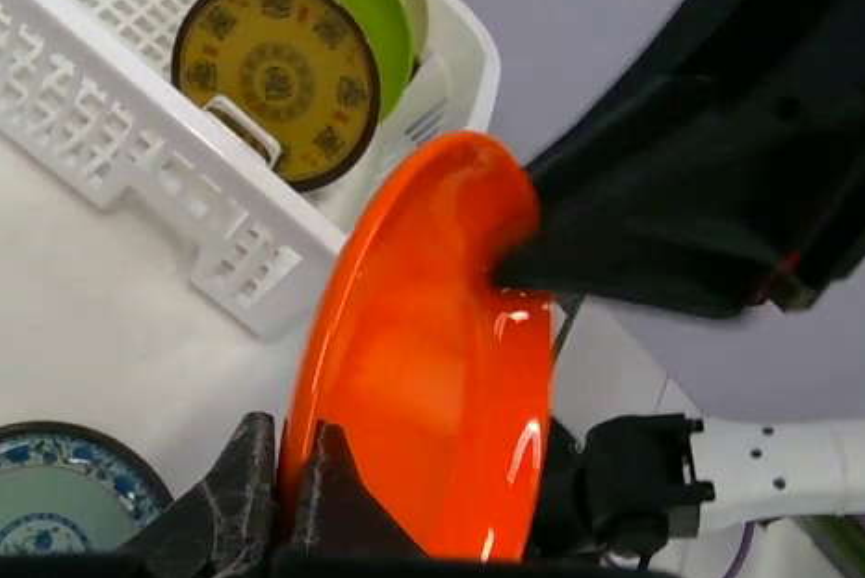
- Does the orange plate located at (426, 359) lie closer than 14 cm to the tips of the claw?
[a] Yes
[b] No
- [a] Yes
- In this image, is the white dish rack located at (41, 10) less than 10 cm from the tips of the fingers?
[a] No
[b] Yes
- [a] No
